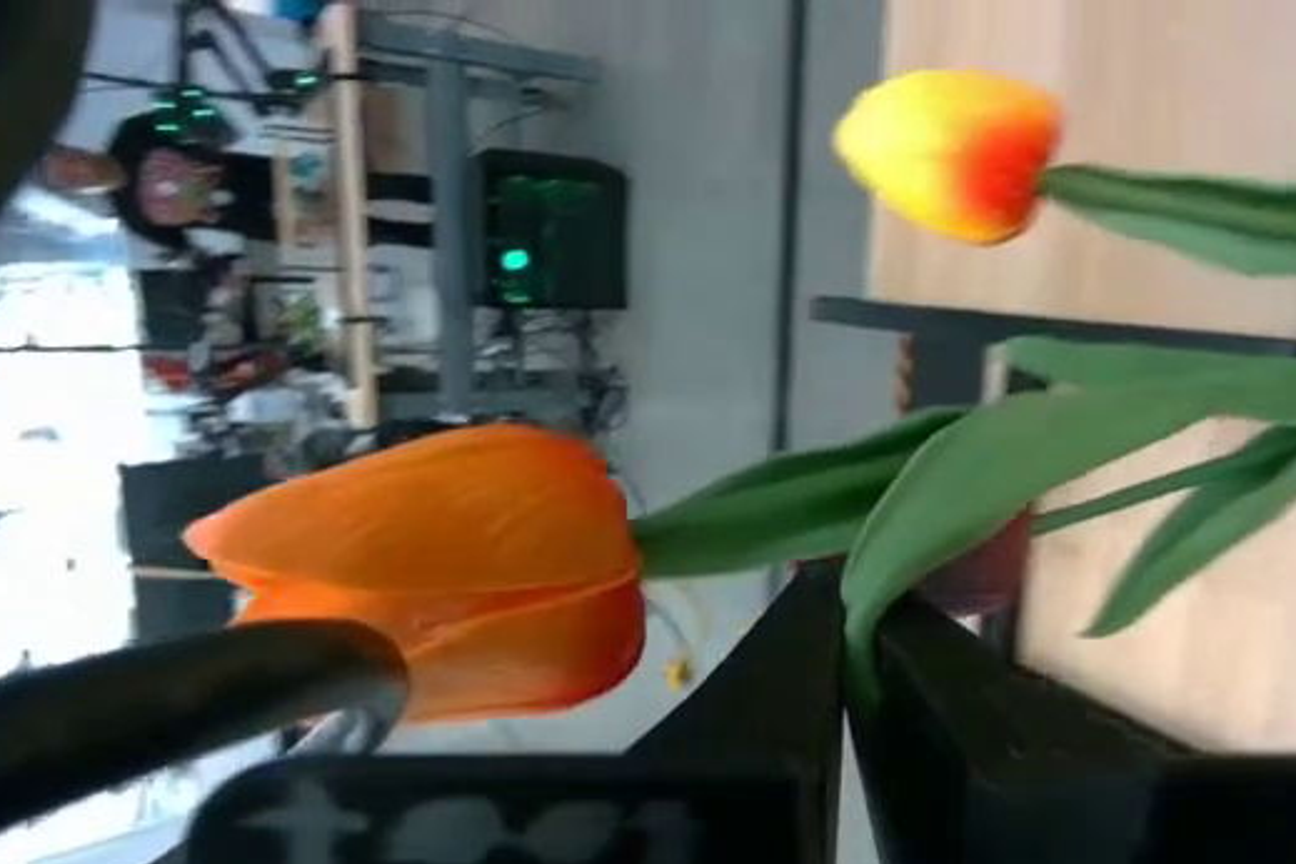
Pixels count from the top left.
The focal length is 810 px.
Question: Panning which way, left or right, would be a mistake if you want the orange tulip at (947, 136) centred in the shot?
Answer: Left.

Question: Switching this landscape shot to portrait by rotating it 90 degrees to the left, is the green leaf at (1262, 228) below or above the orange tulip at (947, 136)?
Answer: Above.

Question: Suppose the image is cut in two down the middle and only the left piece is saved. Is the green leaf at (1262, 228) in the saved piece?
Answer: No.

